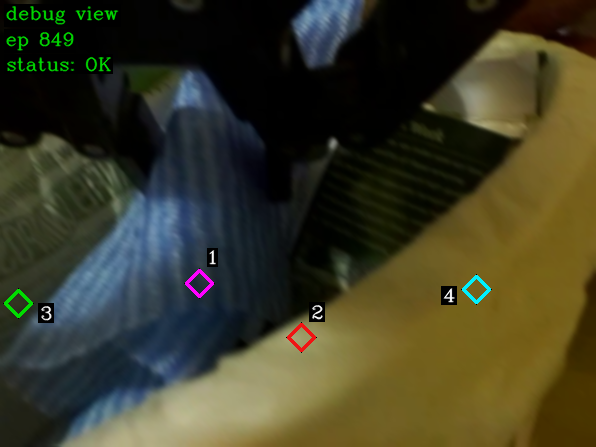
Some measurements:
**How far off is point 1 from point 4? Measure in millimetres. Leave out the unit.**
74

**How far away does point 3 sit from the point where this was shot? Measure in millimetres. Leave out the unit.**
173

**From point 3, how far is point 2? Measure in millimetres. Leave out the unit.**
148

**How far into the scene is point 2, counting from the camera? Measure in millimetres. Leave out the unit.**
69

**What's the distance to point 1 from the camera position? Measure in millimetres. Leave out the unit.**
123

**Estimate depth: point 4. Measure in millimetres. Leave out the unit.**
75

